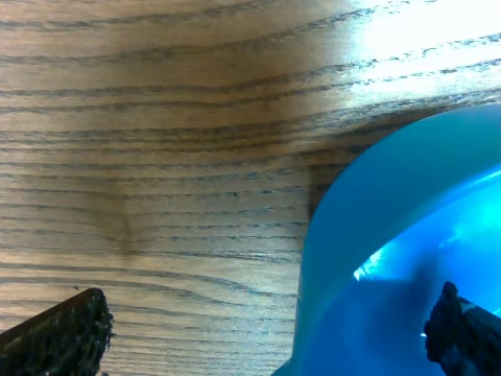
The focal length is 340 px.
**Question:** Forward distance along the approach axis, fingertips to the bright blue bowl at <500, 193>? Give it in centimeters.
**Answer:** 1.1 cm

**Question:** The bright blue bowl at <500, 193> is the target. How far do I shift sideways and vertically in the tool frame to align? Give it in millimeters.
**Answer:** 62 mm to the right and 31 mm up

